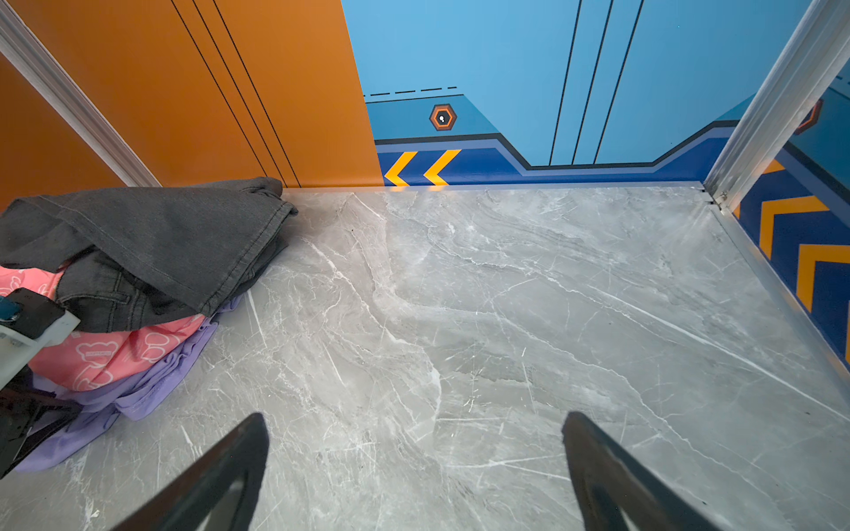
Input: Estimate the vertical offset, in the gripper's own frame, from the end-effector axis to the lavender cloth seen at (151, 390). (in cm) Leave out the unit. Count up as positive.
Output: -21.4
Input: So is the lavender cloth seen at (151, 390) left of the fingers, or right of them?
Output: left
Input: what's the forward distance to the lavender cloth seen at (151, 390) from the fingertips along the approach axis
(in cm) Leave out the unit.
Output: 19.9
